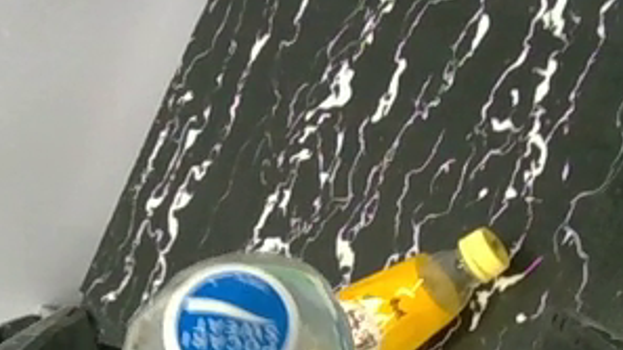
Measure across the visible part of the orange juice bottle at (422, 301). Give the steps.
Actual span ≈ 5.0 cm
Edges: (396, 264), (442, 329)
Span in pixels = √((442 - 396)² + (329 - 264)²) = 80 px
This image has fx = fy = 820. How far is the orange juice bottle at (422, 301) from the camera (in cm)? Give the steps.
Distance from the camera = focal length × actual span / span in pixels = 820 × 5.0 / 80 = 51.2 cm
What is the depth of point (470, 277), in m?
0.51
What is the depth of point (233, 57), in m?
0.78
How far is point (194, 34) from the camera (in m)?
0.83
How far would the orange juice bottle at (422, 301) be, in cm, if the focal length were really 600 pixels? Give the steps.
Distance from the camera = focal length × actual span / span in pixels = 600 × 5.0 / 80 = 37.5 cm
